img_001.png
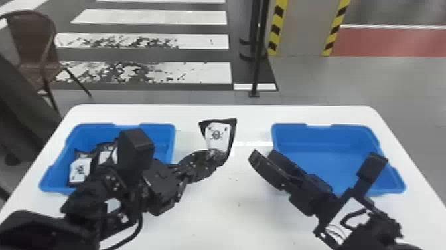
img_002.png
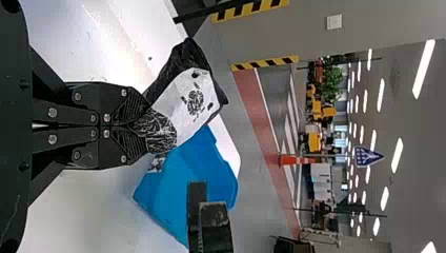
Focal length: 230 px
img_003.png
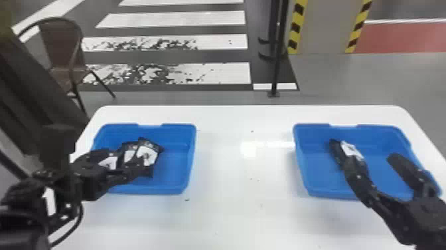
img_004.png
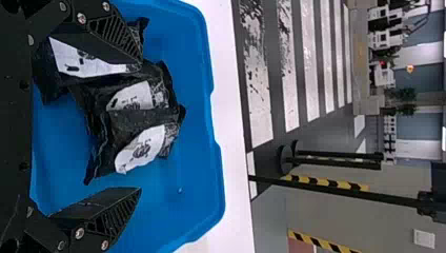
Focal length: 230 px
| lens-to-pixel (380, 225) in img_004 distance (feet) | 6 |
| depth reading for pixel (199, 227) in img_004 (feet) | 1 |
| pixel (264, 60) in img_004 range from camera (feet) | 7 |
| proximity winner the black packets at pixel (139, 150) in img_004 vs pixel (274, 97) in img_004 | black packets at pixel (139, 150) in img_004 |
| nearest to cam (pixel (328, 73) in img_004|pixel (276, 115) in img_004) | pixel (276, 115) in img_004 |
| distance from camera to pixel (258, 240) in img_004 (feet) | 7 |
